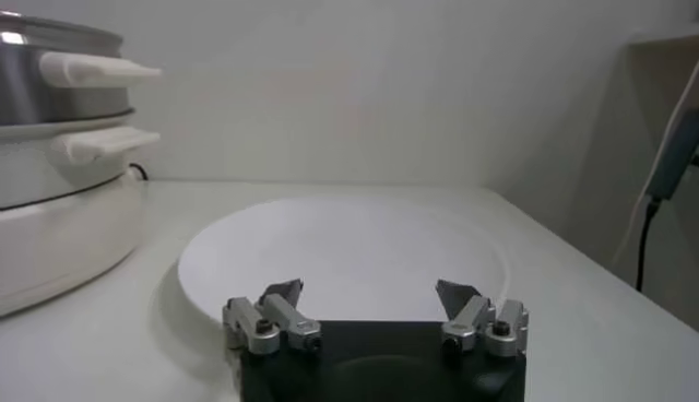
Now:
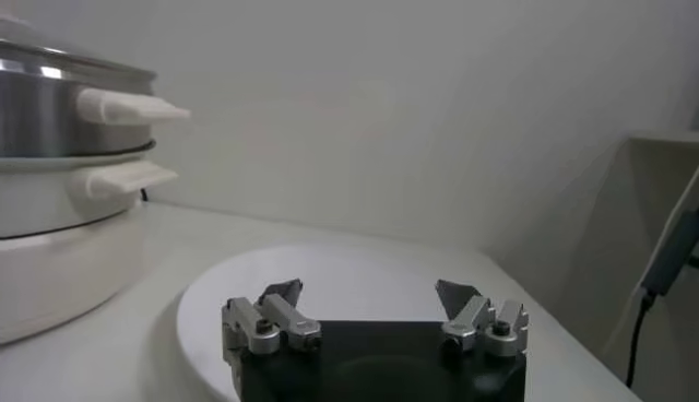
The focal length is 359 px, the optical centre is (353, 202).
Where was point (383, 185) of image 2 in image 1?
[376, 131]
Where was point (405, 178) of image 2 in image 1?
[397, 121]
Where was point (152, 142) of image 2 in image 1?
[132, 109]
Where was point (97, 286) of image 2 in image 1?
[102, 251]
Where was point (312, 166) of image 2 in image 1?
[302, 122]
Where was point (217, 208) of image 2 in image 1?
[216, 177]
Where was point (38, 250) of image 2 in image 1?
[35, 218]
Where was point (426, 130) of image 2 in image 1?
[412, 68]
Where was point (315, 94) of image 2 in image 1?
[293, 47]
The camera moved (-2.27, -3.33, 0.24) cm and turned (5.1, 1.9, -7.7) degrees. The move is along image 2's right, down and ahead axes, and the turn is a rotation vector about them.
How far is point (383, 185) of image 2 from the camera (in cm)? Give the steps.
Match in image 1: (376, 131)
Lens distortion: small
Without the rotation = (376, 131) rotated by (-5.1, -1.9, 7.7) degrees = (371, 167)
Parallax in y = 167 - 185 = -18 px
Pixels from centre = 167 - 202 = -35 px
Depth = (focal length × move down - pixels from centre × move ahead) / parallax = (359 × (-3.33) - (-35) × 0.24) / (-18) = (-1195.47 - (-8.4)) / (-18) = -1187.07 / (-18) = 65.9 cm
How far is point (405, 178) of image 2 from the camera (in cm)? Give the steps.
Match in image 1: (397, 121)
Lens distortion: small
Without the rotation = (397, 121) rotated by (-5.1, -1.9, 7.7) degrees = (393, 160)
Parallax in y = 160 - 178 = -18 px
Pixels from centre = 160 - 202 = -42 px
Depth = (focal length × move down - pixels from centre × move ahead) / parallax = (359 × (-3.33) - (-42) × 0.24) / (-18) = (-1195.47 - (-10.08)) / (-18) = -1185.39 / (-18) = 65.9 cm
